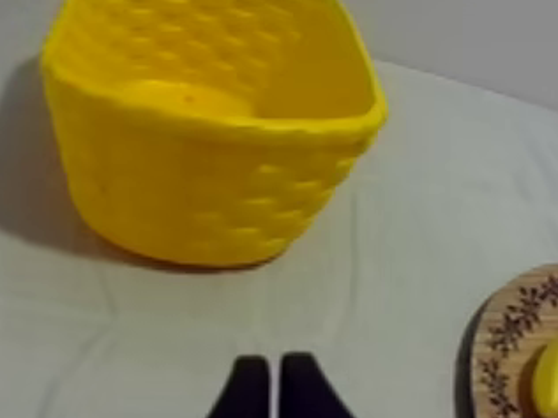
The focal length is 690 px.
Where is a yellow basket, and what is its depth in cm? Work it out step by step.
Pixel: (196, 161)
Edge pixels: (42, 61), (353, 160)
Apparent span = sqrt((353 - 42)^2 + (160 - 61)^2) = 326 px
True span: about 17.5 cm
Distance = focal length * true span / apparent span = 690 * 17.5 / 326 = 37.0 cm
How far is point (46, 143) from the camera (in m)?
0.477
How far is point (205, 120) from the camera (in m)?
0.323
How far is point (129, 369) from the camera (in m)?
0.345
